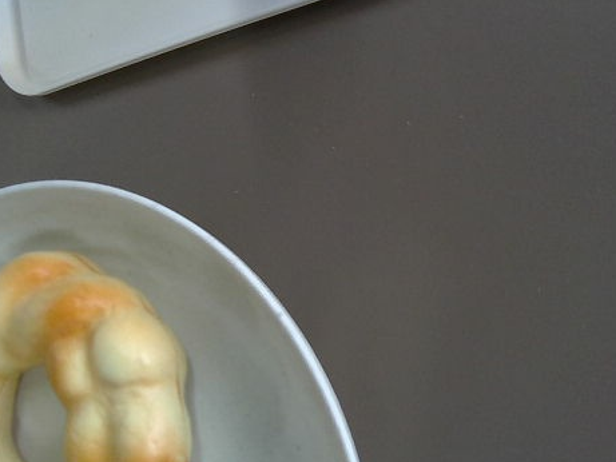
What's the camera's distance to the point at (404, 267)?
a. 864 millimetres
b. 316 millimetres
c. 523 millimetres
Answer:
b
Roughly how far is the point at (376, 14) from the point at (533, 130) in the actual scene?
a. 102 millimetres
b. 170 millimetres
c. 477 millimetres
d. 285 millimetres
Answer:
a
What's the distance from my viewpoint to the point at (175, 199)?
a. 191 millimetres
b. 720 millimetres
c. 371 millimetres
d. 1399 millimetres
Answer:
c
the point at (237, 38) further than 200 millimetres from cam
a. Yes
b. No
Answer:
a
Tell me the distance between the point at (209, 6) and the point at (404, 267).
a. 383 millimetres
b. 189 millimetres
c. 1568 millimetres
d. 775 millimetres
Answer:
b
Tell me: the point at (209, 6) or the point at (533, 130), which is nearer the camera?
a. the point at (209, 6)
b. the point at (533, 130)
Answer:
b
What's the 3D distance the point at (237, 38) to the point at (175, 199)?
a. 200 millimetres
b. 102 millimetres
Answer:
b
